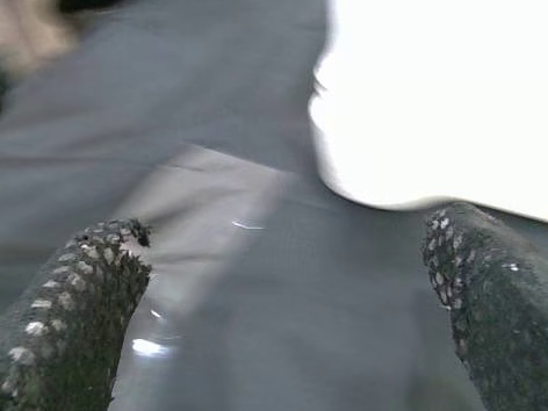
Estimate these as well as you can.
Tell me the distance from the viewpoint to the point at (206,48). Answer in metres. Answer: 0.37 m
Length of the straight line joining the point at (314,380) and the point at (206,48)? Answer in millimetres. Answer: 284 mm
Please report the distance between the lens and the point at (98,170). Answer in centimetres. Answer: 26 cm
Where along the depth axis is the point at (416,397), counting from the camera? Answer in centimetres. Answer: 15 cm
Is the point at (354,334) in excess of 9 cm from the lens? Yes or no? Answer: yes
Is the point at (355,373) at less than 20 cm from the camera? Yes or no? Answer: yes
